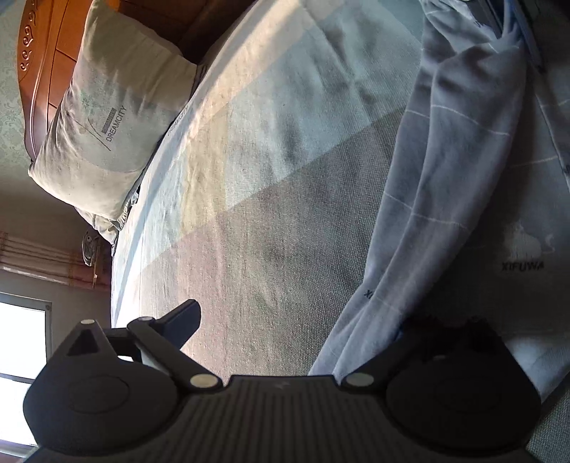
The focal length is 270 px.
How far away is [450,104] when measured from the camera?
0.09 meters

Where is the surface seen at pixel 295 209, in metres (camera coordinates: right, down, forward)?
(0.009, -0.022, 0.188)

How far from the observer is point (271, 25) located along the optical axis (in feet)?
0.92

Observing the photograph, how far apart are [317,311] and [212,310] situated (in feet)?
0.44

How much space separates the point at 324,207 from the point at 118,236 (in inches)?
47.62

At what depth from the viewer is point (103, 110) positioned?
1.400 ft

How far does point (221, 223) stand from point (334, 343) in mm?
178

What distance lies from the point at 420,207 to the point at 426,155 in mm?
25

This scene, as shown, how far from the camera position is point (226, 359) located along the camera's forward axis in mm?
223

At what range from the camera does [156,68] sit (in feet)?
1.34

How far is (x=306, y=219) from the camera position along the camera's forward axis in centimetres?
17.8

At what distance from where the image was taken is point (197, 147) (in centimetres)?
36.6

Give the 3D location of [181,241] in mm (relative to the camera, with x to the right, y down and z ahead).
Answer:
(-138, 1, 345)

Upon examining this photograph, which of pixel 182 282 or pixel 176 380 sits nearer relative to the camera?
pixel 176 380

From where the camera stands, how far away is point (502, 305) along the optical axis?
8.1 cm

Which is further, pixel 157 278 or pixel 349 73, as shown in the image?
pixel 157 278
